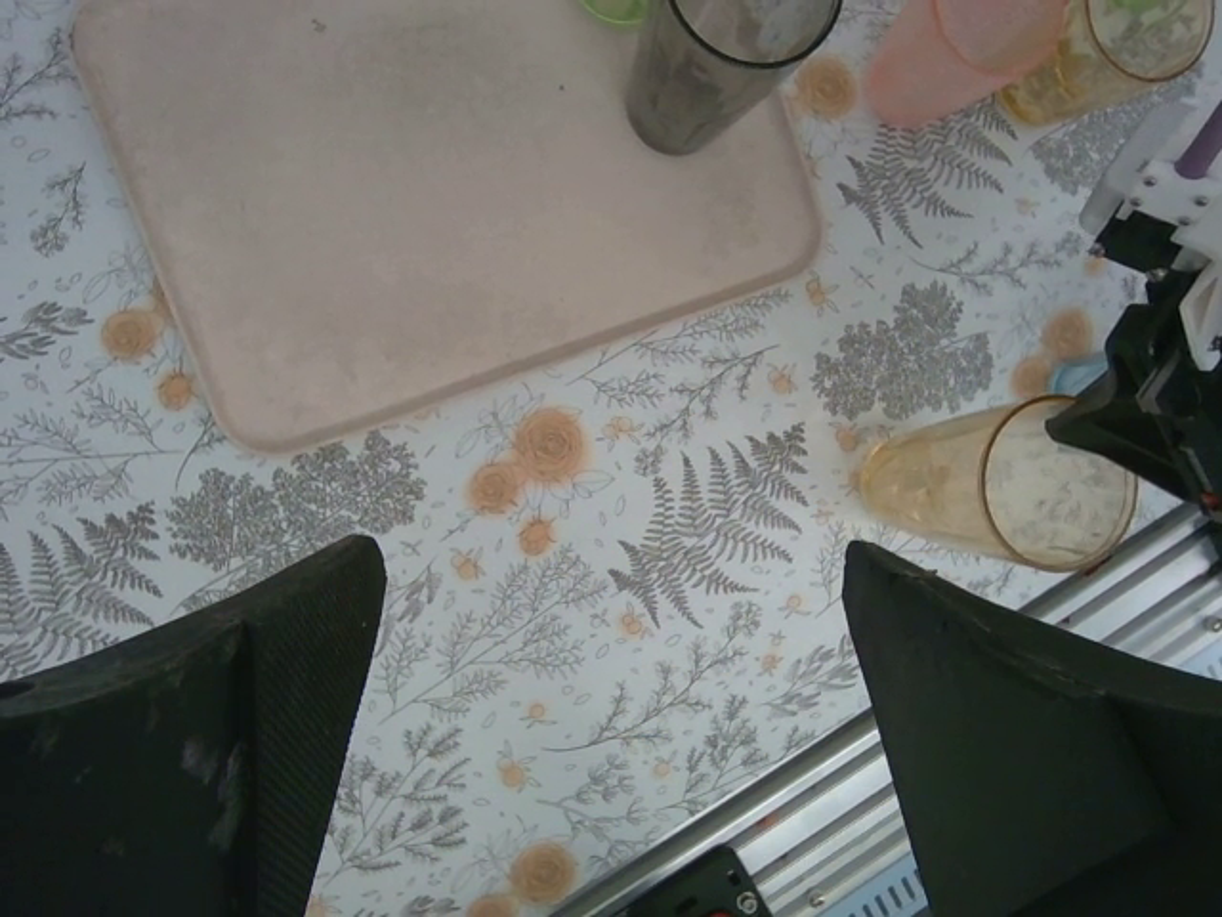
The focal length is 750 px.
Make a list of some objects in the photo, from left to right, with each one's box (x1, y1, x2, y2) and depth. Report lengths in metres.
1. beige tray: [73, 0, 819, 453]; 0.430 m
2. gray transparent cup: [626, 0, 842, 155]; 0.334 m
3. pink plastic cup: [865, 0, 1065, 128]; 0.402 m

